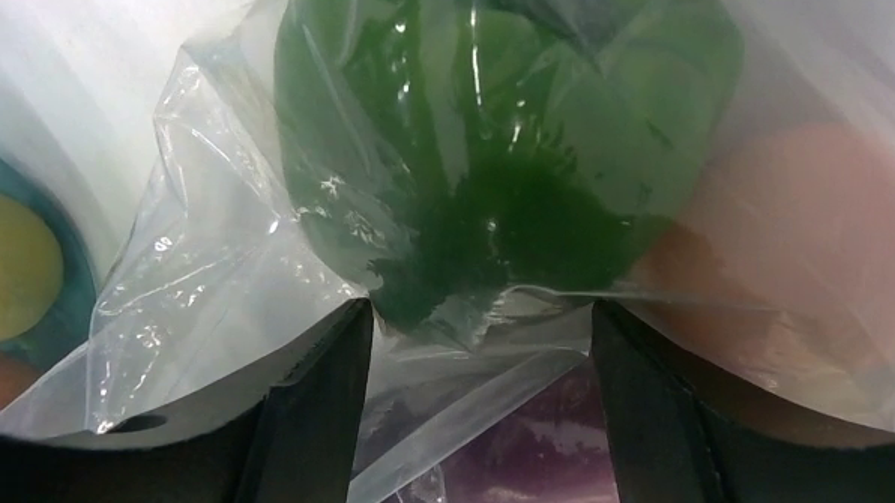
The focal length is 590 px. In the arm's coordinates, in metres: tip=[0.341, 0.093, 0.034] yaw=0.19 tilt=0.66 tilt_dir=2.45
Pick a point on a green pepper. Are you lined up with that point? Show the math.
Green pepper: pixel (488, 138)
Going straight down, the gripper lands at: (479, 312)
Error right in the picture ≈ 0.010 m
Error up in the picture ≈ 0.048 m
Picture right, in the arm's axes = (cos(yaw), sin(yaw)) = (cos(0.19), sin(0.19)) = (0.982, 0.189)
Picture up, in the arm's axes = (-sin(yaw), cos(yaw)) = (-0.189, 0.982)
Move = error right * picture right + error up * picture up = 0.010 * (0.982, 0.189) + 0.048 * (-0.189, 0.982) = (0.001, 0.049) m
Goal = tip + move = (0.341, 0.093) + (0.001, 0.049) = (0.342, 0.142) m
Distance to move = sqrt(0.001^2 + 0.049^2) = 0.049 m
Lined up (within 0.02 m)? 0.049 >= 0.02, so no
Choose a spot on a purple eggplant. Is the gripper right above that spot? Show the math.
Purple eggplant: pixel (538, 470)
Going straight down, the gripper lands at: (479, 312)
Error right in the picture ≈ 0.021 m
Error up in the picture ≈ -0.035 m
Picture right, in the arm's axes = (cos(yaw), sin(yaw)) = (cos(0.19), sin(0.19)) = (0.982, 0.189)
Picture up, in the arm's axes = (-sin(yaw), cos(yaw)) = (-0.189, 0.982)
Move = error right * picture right + error up * picture up = 0.021 * (0.982, 0.189) + (-0.035) * (-0.189, 0.982) = (0.027, -0.030) m
Goal = tip + move = (0.341, 0.093) + (0.027, -0.030) = (0.368, 0.063) m
Distance to move = sqrt(0.027^2 + (-0.030)^2) = 0.040 m
Lined up (within 0.02 m)? 0.040 >= 0.02, so no
